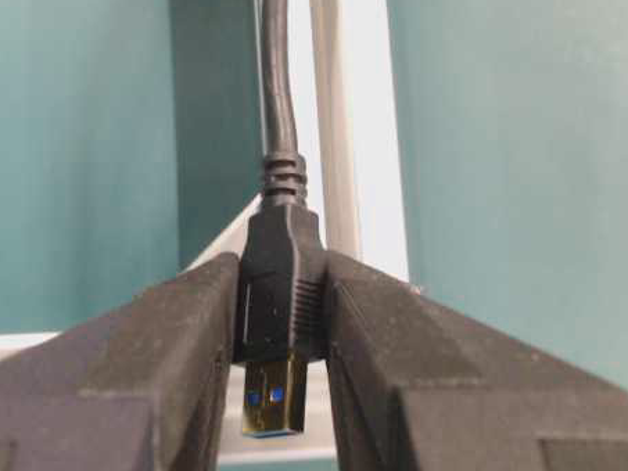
> Work out which of pixel column 58, row 442 and pixel column 603, row 9 is closer to the camera.
pixel column 58, row 442
> Work out which of pixel column 283, row 344 and pixel column 190, row 204 is closer to the camera.
pixel column 283, row 344
> Work out which of pixel column 269, row 308 and pixel column 218, row 101 is closer to the camera.
pixel column 269, row 308
> how about pixel column 627, row 94, is it farther than 55 centimetres from the camera
Write 1 for yes and 0 for no.
0
> Length of the straight line joining pixel column 283, row 344 and pixel column 218, row 101? Give it in cm. A rough figure will do.
approx. 10 centimetres
> Calculate the distance from pixel column 58, row 442 to pixel column 269, row 308. Give it in cm. A rough figure will do.
approx. 8 centimetres
